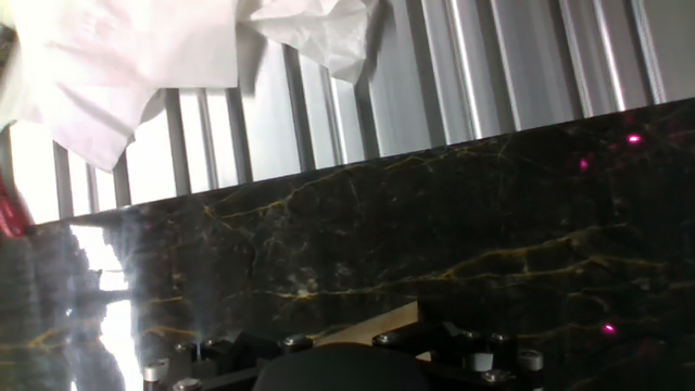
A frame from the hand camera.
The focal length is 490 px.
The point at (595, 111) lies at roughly 27.8 centimeters from the camera.
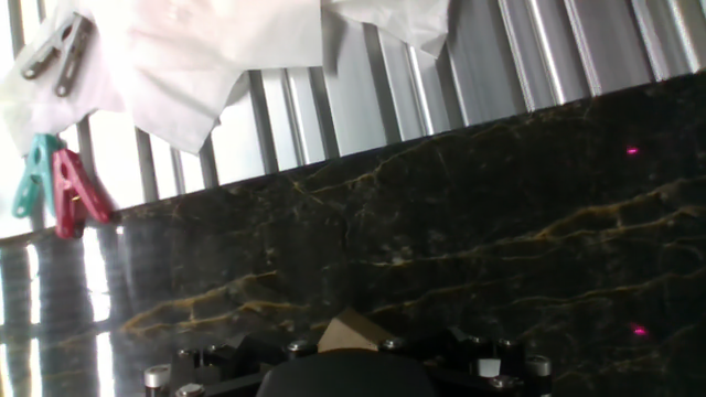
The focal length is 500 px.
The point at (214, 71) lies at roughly 32.0 centimeters from the camera.
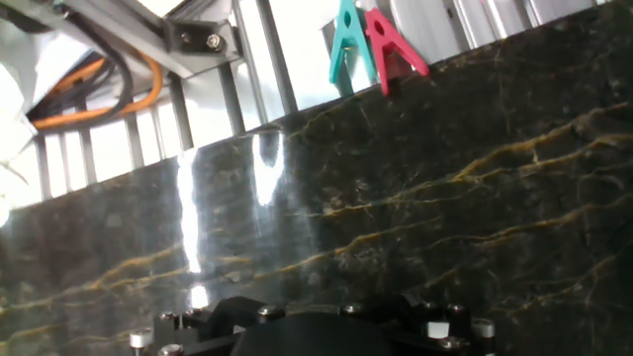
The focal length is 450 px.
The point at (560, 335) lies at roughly 24.7 centimeters from the camera.
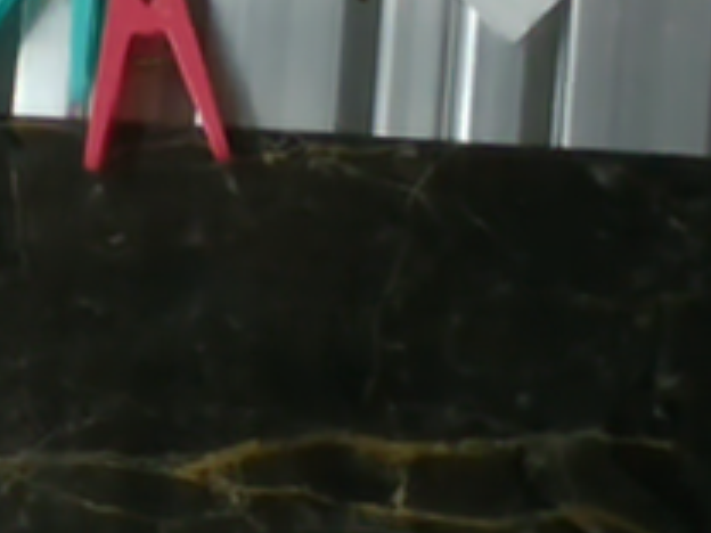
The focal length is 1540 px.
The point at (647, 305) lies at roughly 33.9 centimeters from the camera.
